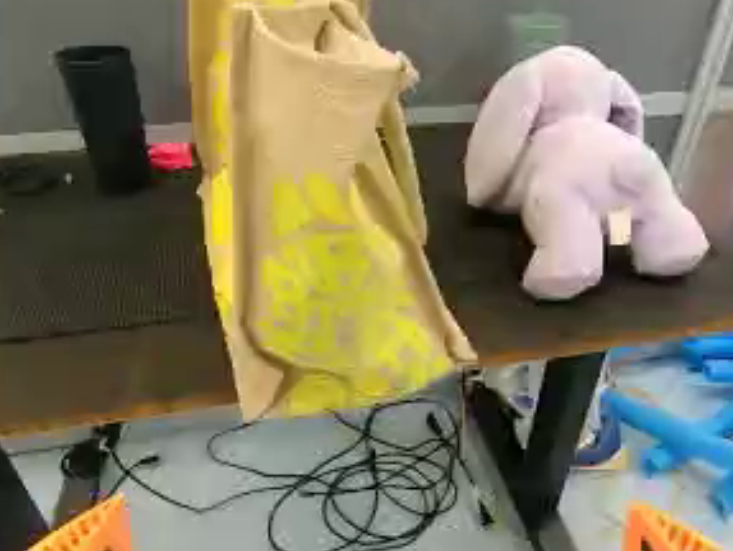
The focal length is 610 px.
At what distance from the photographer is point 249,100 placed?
38.1 cm

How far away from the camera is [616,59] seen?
1125mm

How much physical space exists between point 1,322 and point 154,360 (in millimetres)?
175

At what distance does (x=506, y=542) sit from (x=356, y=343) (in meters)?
0.808

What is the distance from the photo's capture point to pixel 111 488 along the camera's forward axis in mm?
1235

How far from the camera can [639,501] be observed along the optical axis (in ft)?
3.789

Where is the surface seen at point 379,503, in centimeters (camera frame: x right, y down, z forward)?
(2.7, 46.1, 117.4)

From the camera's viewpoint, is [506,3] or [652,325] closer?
[652,325]

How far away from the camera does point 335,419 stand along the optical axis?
1396 millimetres

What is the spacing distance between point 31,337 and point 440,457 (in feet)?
2.935

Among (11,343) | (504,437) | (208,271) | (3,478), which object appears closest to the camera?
(11,343)

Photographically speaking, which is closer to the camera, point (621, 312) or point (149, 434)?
point (621, 312)

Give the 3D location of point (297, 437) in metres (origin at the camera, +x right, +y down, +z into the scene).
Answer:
(-0.154, 0.369, 1.345)

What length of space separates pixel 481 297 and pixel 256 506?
2.523 ft

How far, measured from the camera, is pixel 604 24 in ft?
3.593

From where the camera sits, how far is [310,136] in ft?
1.191

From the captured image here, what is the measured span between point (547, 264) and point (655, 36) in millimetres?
703

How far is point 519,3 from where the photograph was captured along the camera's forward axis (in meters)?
1.061

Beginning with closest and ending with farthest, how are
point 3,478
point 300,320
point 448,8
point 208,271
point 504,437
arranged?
point 300,320
point 208,271
point 3,478
point 448,8
point 504,437

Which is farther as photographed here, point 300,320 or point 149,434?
point 149,434

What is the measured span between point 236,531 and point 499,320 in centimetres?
78.2

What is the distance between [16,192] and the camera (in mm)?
876

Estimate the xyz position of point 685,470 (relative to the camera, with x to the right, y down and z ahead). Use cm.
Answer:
(67.2, 40.8, 121.5)
